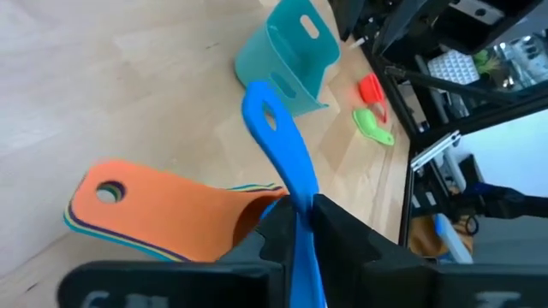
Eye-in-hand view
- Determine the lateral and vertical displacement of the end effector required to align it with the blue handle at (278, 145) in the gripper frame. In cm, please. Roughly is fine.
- Left: 1 centimetre, then up: 3 centimetres
